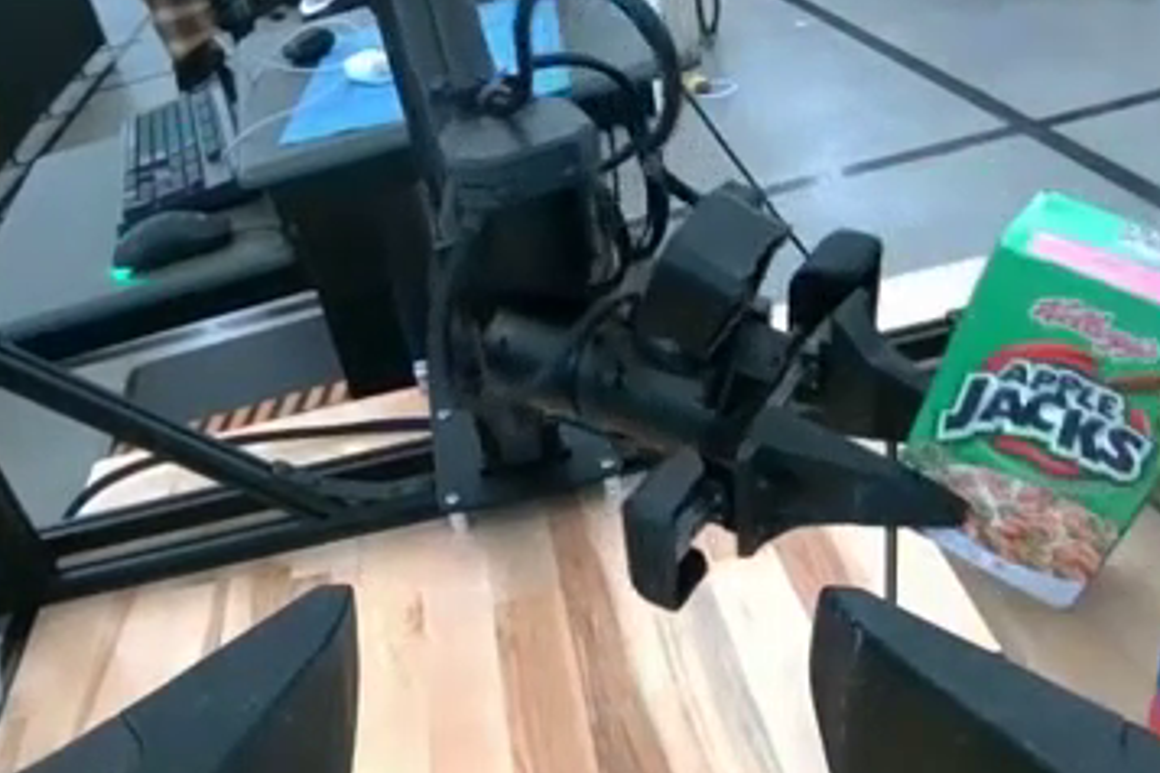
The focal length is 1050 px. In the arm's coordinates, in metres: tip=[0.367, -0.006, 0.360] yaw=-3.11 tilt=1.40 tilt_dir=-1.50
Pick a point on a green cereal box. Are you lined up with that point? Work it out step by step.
Green cereal box: at (1112, 323)
Where the gripper would land if it went straight down: below the image
Gap right in the image ≈ 0.158 m
Gap up in the image ≈ 0.205 m
Image right, in the arm's axes = (cos(yaw), sin(yaw)) = (cos(-3.11), sin(-3.11)) = (-1.000, -0.032)
Image up, in the arm's axes = (-sin(yaw), cos(yaw)) = (0.032, -1.000)
Move = gap right * image right + gap up * image up = 0.158 * (-1.000, -0.032) + 0.205 * (0.032, -1.000) = (-0.151, -0.210) m
New position = tip + move = (0.367, -0.006) + (-0.151, -0.210) = (0.216, -0.216) m
Distance to move = sqrt((-0.151)^2 + (-0.210)^2) = 0.259 m
Lined up (within 0.02 m)? 0.259 >= 0.02, so no
